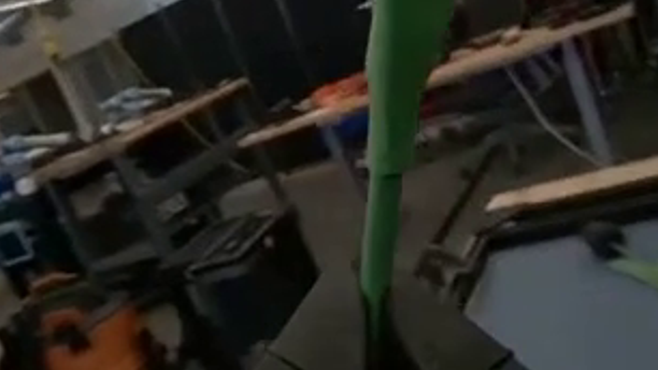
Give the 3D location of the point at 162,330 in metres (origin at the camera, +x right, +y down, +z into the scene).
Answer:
(-0.773, 0.673, 3.219)

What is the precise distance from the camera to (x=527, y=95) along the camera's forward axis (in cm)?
332.7

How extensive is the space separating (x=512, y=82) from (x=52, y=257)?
270.4cm

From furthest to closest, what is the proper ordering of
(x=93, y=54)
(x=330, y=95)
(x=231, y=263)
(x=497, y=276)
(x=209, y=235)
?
(x=93, y=54) → (x=330, y=95) → (x=209, y=235) → (x=231, y=263) → (x=497, y=276)

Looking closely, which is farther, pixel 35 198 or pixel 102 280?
pixel 35 198

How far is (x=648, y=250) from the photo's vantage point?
0.67 m

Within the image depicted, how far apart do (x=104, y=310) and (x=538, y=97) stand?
2.25 metres

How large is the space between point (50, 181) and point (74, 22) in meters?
1.76

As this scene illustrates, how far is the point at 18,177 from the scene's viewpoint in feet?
12.77

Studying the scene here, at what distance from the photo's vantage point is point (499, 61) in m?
2.81

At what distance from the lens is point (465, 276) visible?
75.2 centimetres

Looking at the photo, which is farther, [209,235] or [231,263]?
[209,235]

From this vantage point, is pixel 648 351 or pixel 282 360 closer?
pixel 282 360

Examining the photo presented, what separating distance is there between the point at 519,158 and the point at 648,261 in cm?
322.7

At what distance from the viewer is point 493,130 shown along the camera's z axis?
4.04 metres

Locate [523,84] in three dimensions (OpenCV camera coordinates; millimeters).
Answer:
(943, -485, 3383)

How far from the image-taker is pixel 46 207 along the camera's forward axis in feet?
12.85

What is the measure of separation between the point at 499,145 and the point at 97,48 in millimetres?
2937

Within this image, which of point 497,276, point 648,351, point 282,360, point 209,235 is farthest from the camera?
point 209,235

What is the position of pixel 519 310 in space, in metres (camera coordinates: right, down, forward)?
(0.181, 0.120, 0.663)

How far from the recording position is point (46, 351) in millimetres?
2825

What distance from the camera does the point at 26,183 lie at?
385.5 centimetres

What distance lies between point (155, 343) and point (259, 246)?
84.4cm
